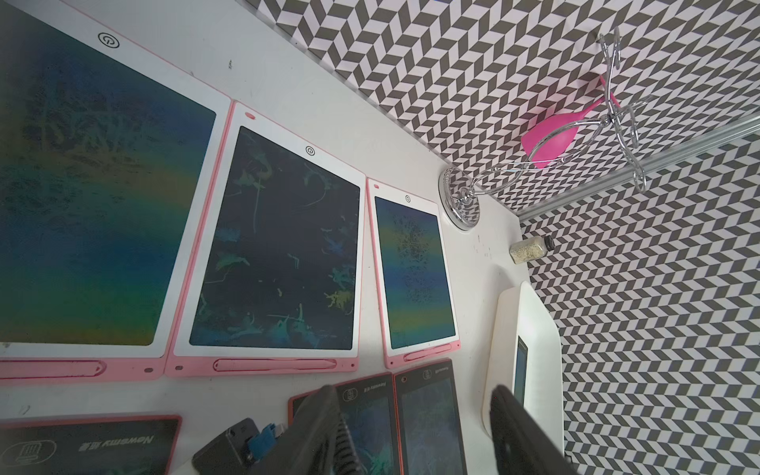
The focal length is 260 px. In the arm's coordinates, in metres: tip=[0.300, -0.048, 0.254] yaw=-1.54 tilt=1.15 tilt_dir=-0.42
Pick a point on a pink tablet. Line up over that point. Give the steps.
Pink tablet: pixel (112, 131)
Spot straight below the gripper: (218, 404)
Offset right in the picture ≈ -0.146 m
Offset up in the picture ≈ 0.204 m
Picture right, in the arm's axes = (cos(yaw), sin(yaw)) = (cos(-1.54), sin(-1.54)) = (0.031, -1.000)
Picture up, in the arm's axes = (-sin(yaw), cos(yaw)) = (1.000, 0.031)
Move = offset right * picture right + offset up * picture up = -0.146 * (0.031, -1.000) + 0.204 * (1.000, 0.031) = (0.199, 0.152) m
New position = tip + move = (0.300, -0.048) + (0.199, 0.152) = (0.499, 0.104) m
Length of the move = sqrt(0.199^2 + 0.152^2) = 0.250 m
Lined up already (within 0.02 m)? 0.250 >= 0.02, so no
